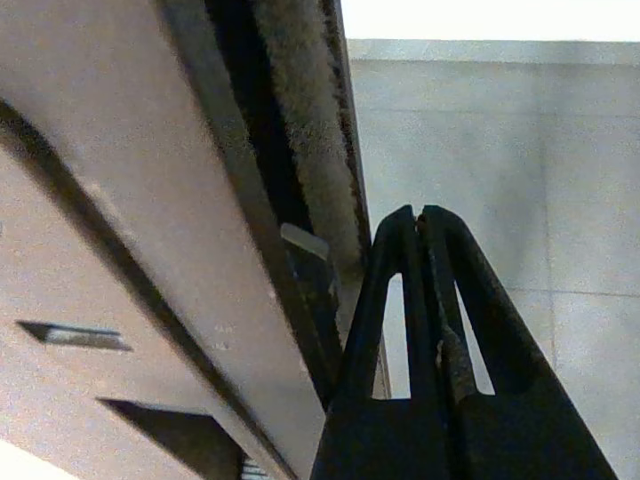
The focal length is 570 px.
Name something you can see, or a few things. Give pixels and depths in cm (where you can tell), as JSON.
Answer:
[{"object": "brush seal", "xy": [289, 54]}, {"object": "tiled balcony floor", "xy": [600, 233], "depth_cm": 141.8}]

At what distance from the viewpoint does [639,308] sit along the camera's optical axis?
1.293 metres

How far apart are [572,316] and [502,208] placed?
349 mm

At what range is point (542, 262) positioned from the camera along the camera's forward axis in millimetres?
1403

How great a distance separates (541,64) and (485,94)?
0.674 feet

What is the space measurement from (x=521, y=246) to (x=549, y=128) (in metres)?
0.419

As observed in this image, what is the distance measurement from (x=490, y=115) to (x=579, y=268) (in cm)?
55.6

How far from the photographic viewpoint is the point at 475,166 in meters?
1.599

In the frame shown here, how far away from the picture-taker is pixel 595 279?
4.436 ft

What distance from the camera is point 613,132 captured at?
1570mm

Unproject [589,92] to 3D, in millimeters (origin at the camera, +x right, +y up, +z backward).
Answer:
(821, 451, -1663)

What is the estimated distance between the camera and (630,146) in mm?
1534

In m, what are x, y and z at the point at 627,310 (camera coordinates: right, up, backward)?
(0.733, -0.167, -1.296)

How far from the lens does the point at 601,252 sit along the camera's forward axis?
4.557ft

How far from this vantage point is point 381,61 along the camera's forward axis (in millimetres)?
1842
